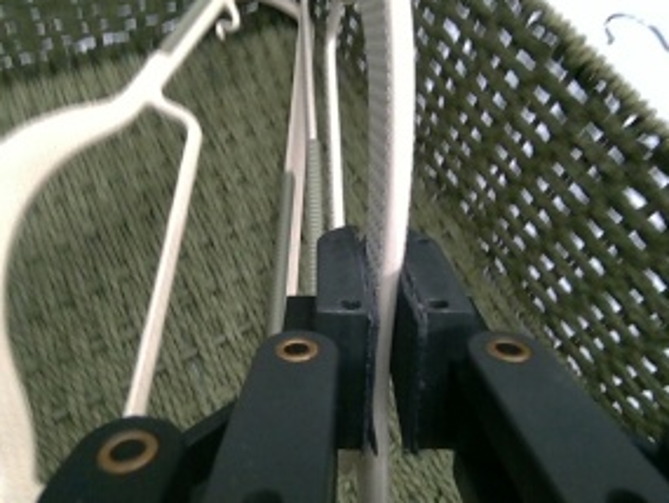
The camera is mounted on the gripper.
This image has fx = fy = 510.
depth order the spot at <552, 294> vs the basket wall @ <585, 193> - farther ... the spot at <552, 294>
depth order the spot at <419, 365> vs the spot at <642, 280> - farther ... the spot at <642, 280>
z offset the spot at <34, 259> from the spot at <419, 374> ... 0.141 m
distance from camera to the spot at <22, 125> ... 0.247 m
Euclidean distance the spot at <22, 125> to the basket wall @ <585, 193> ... 0.261 m
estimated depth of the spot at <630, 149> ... 0.171 m
